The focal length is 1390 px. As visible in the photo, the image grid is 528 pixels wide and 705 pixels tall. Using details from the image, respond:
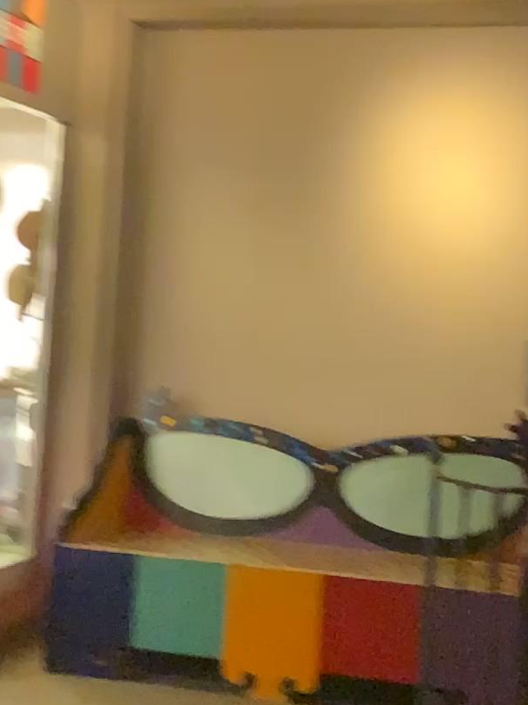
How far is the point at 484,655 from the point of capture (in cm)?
435

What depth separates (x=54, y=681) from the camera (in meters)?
4.83

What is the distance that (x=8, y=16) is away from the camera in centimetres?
493

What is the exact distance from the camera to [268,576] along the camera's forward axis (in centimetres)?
479
